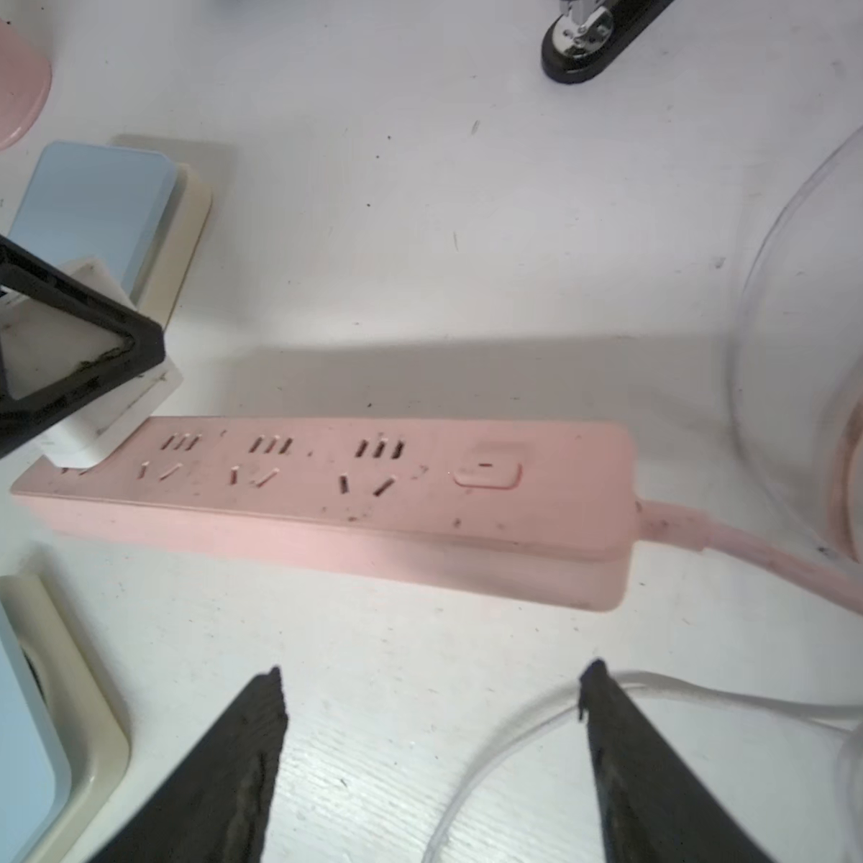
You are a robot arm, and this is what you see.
With the origin at the white charger adapter and x increasing to the left in the image, is the pink power strip's x coordinate positive or negative?
=> negative
Leave the rightmost of the two items and take the other. Which one gets taken, the white charger adapter or the pink power strip?
=> the white charger adapter
